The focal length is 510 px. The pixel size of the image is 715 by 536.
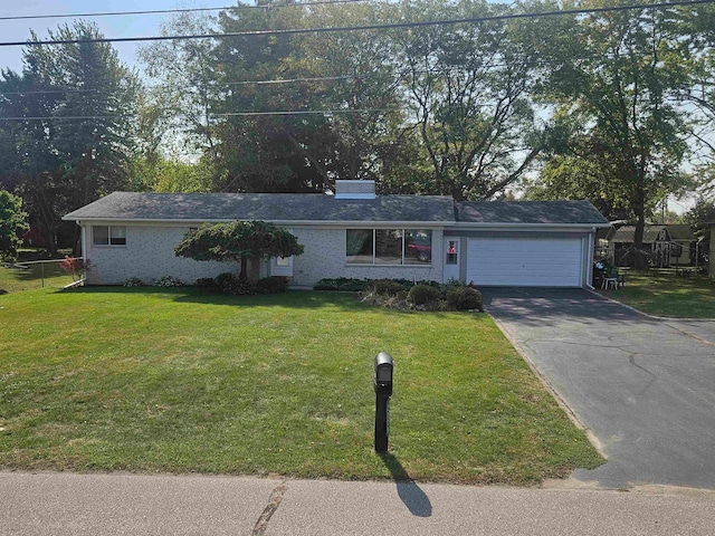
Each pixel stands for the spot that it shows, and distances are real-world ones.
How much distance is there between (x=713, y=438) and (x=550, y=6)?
25461 millimetres

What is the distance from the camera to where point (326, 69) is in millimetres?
26281

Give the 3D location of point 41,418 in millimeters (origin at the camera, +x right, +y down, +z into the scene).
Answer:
(-3388, 1613, 5527)

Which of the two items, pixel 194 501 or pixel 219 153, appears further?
pixel 219 153

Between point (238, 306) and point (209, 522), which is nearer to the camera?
point (209, 522)

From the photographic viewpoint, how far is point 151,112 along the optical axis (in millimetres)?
29078

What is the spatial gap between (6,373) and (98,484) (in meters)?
3.86

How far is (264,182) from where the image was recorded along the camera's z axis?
2961 centimetres

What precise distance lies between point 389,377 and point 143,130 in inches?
1196

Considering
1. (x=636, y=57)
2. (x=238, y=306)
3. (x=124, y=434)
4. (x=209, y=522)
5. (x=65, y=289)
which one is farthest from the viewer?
(x=636, y=57)

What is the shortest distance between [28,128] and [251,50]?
63.0 feet

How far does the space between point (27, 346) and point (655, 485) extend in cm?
892

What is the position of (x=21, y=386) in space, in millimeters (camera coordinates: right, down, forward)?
(-4184, 1483, 6418)

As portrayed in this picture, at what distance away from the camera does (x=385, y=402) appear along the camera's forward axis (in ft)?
15.6

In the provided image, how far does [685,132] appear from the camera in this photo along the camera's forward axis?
25.4 metres

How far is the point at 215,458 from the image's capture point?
4621 mm

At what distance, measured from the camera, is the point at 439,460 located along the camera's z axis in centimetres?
462

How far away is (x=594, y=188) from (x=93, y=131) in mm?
33397

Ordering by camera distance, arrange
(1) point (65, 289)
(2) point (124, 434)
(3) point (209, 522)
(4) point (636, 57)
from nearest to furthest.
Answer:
(3) point (209, 522) < (2) point (124, 434) < (1) point (65, 289) < (4) point (636, 57)

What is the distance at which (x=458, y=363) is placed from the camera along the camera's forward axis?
25.7 feet

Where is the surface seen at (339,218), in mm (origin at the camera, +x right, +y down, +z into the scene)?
(-673, -1816, 18812)

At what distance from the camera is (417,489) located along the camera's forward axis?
4129 millimetres

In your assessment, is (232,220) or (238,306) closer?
(238,306)
